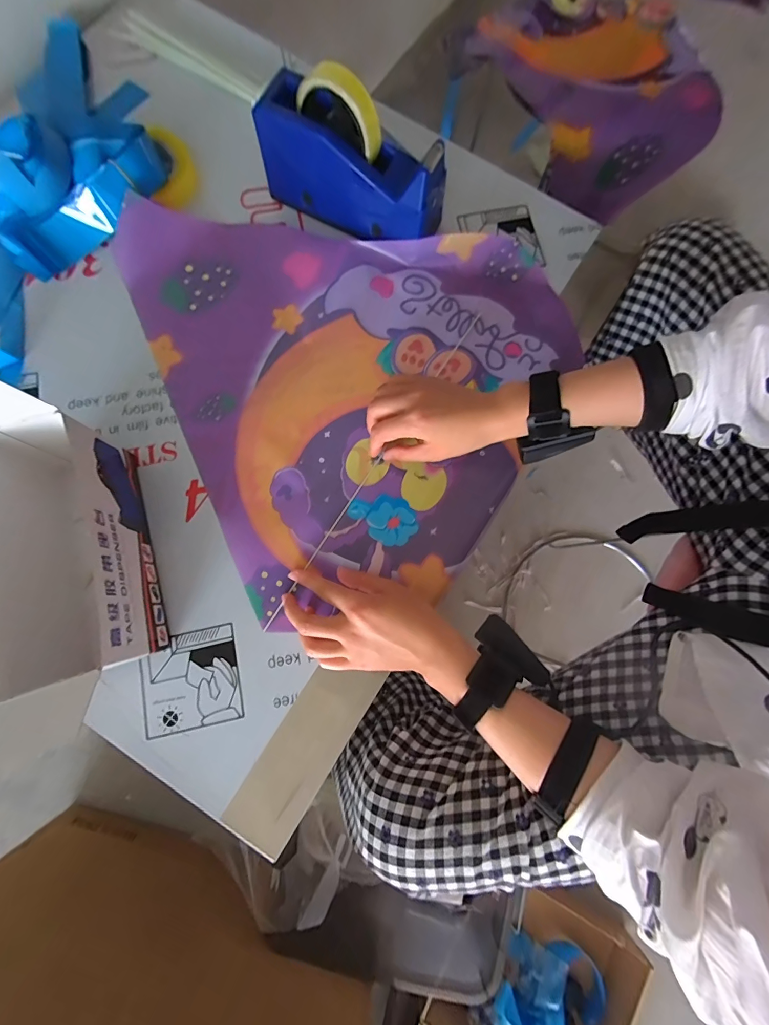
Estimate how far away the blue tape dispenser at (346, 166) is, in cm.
42.6
